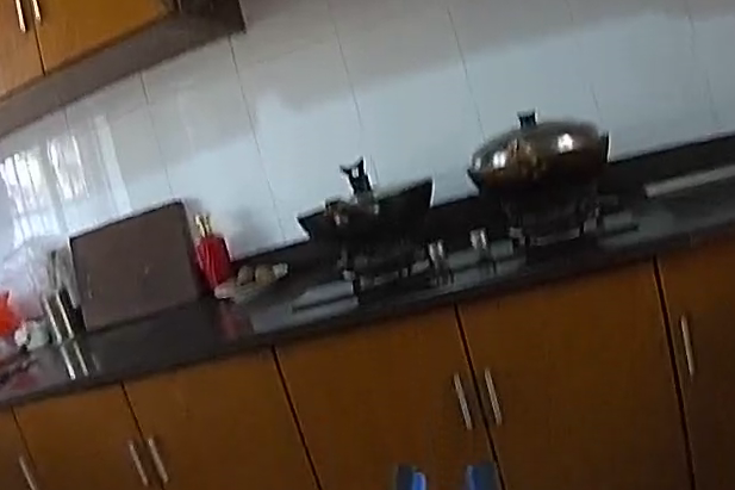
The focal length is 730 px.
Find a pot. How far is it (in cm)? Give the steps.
Pixel: (537, 156)
Edges: (480, 146), (601, 171)
Apparent size = √((601 - 480)² + (171 - 146)²) = 124 px
Physical size ≈ 25.8 cm
Depth = focal length × physical size / apparent size = 730 × 25.8 / 124 = 151.9 cm
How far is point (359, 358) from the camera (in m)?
1.389
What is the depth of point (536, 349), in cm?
134.1
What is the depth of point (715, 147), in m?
1.721
